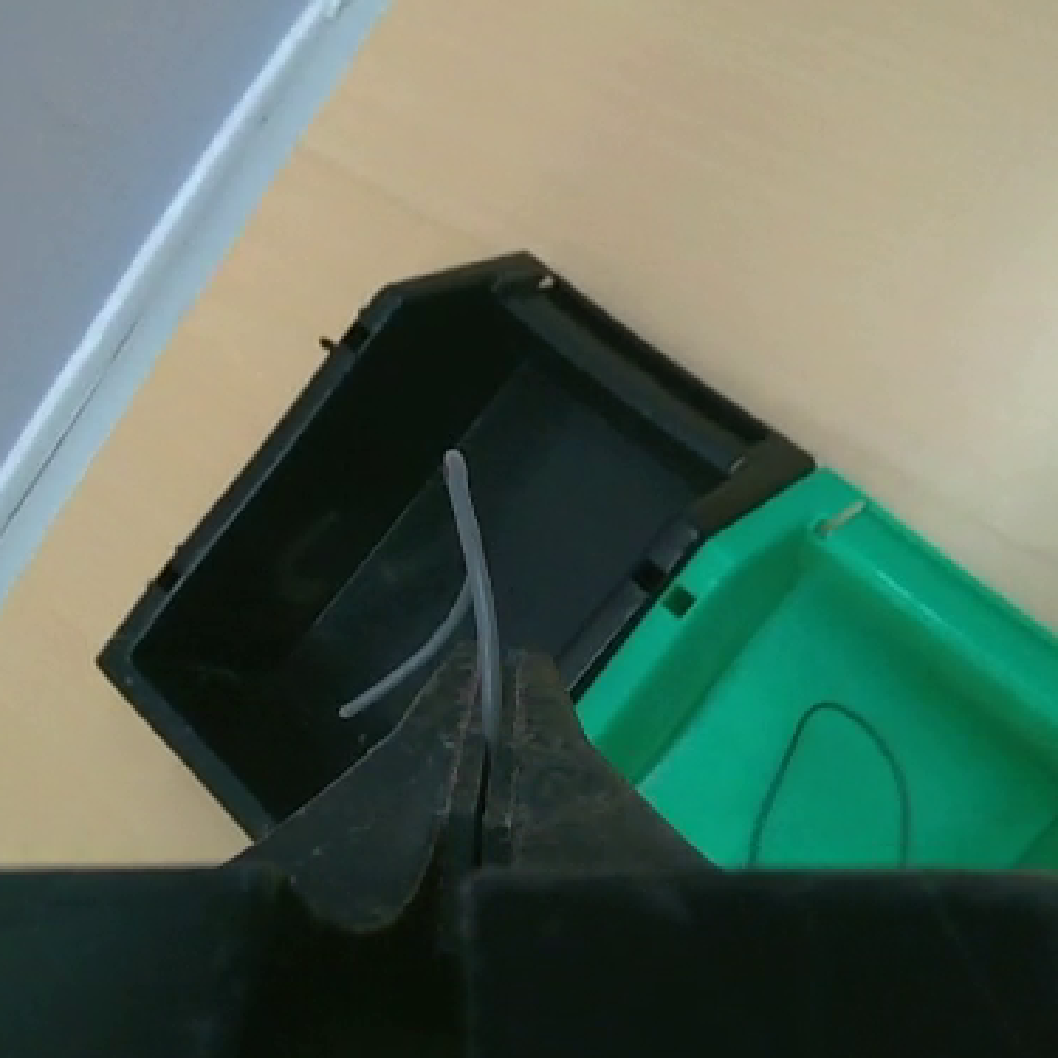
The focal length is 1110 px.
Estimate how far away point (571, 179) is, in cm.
39.2
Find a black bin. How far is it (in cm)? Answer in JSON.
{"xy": [610, 461], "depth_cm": 36.5}
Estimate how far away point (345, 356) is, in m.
0.32
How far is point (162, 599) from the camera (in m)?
0.32
